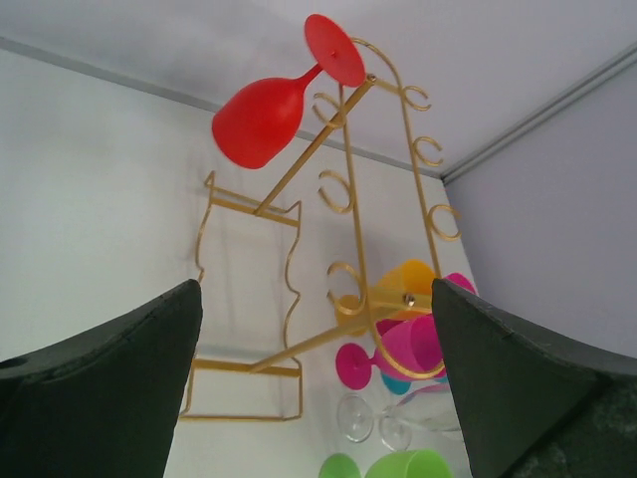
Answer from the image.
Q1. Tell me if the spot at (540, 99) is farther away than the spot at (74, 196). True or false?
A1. true

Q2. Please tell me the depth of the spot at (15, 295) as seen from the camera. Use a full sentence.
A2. From the lens, the spot at (15, 295) is about 418 millimetres away.

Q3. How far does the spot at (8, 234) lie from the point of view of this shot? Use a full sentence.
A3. The distance from the camera to the spot at (8, 234) is 438 millimetres.

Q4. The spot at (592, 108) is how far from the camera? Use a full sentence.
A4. The z-distance from the camera to the spot at (592, 108) is 820 millimetres.

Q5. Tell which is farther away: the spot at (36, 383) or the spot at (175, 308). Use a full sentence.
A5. Of the spot at (36, 383) and the spot at (175, 308), the camera is farther from the spot at (175, 308).

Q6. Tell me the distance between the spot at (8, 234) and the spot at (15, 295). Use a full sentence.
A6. The straight-line distance between the spot at (8, 234) and the spot at (15, 295) is 73 millimetres.

